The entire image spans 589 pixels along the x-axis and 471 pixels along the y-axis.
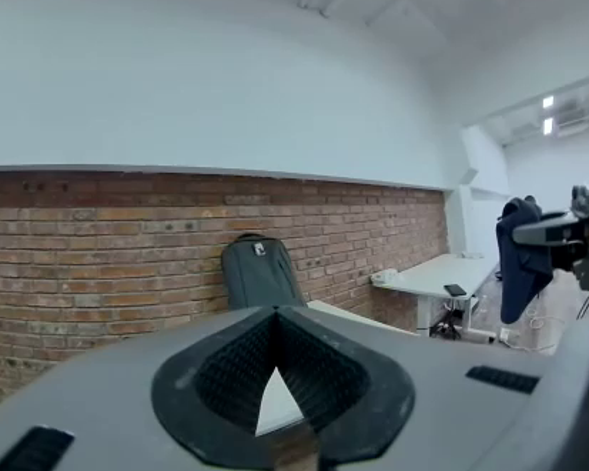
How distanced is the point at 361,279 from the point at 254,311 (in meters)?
1.359

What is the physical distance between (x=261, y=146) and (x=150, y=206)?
0.538m

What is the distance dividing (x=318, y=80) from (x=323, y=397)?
133.8cm

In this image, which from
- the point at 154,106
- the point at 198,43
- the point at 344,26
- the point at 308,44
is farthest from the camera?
the point at 344,26

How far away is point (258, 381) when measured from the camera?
9.9 centimetres

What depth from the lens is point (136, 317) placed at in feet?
2.378

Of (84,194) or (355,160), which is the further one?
(355,160)

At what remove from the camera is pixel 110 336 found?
664 mm

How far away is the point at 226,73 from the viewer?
2.456 ft

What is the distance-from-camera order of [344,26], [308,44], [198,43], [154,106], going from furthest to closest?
[344,26], [308,44], [198,43], [154,106]

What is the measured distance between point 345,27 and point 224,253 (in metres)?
1.886

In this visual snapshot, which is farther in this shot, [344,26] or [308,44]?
[344,26]

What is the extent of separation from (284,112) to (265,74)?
0.702ft

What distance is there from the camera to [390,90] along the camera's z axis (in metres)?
1.432

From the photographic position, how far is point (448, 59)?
1.764 m

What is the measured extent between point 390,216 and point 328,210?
23.48 inches

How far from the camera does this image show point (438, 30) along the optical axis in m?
1.512

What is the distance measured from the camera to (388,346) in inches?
3.05

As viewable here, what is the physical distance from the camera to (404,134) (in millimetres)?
1468

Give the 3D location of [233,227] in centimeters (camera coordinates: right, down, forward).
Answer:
(-27.7, -3.2, 95.0)

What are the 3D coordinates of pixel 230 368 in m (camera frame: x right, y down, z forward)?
(-0.024, 0.054, 0.078)

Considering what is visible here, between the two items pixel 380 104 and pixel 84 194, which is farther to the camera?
pixel 380 104

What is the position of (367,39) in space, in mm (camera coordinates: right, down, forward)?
(682, -1650, 1373)
